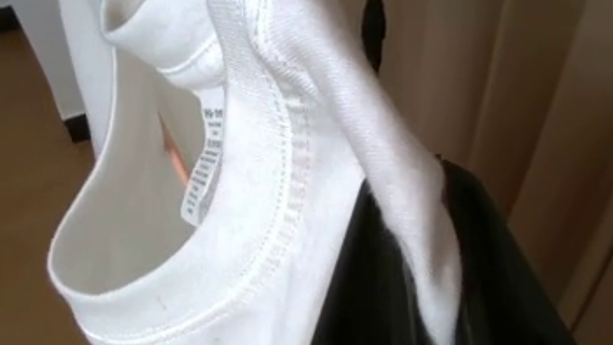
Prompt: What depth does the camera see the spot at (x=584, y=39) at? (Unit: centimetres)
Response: 87.5 centimetres

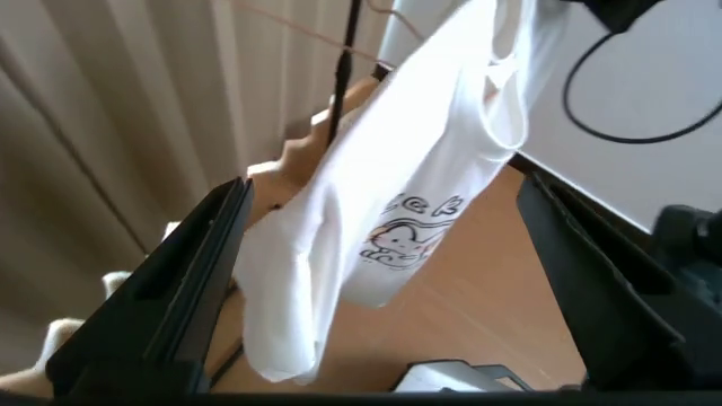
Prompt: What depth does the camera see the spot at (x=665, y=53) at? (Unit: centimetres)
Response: 121.2 centimetres

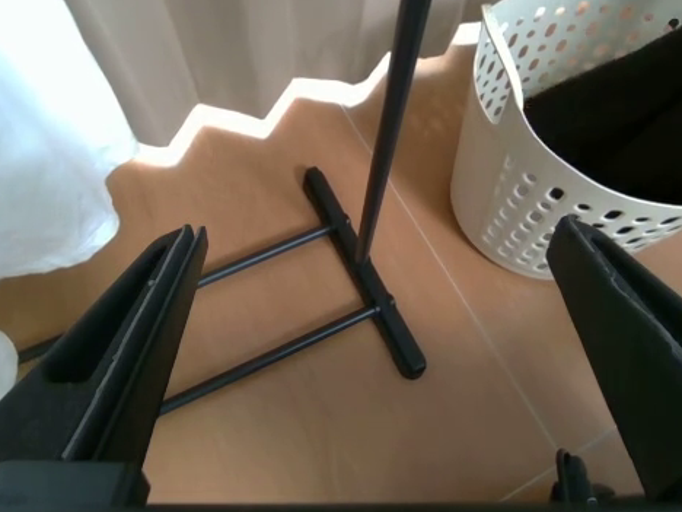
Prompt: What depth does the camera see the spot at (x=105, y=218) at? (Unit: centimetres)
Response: 47.4 centimetres

